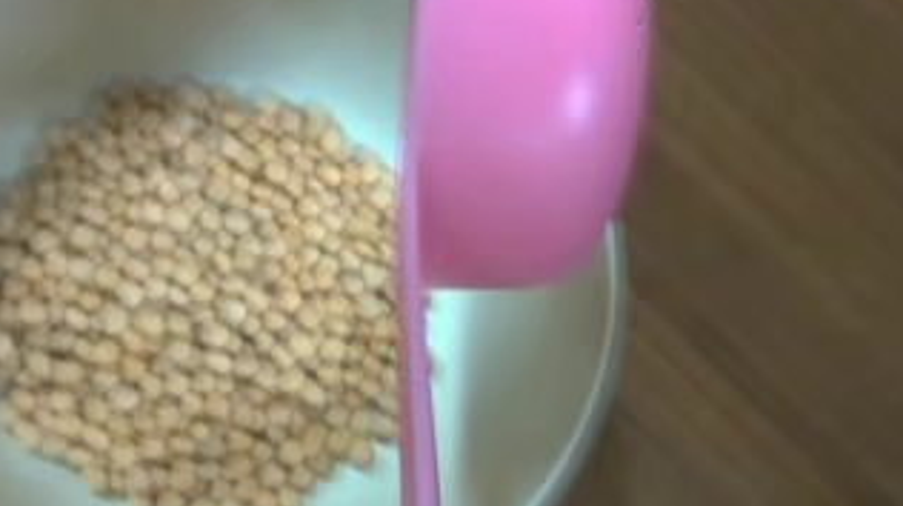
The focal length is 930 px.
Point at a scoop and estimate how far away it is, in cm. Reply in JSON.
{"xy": [527, 24], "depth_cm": 10.7}
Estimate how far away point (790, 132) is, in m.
0.38
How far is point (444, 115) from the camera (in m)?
0.11
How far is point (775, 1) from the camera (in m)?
0.39
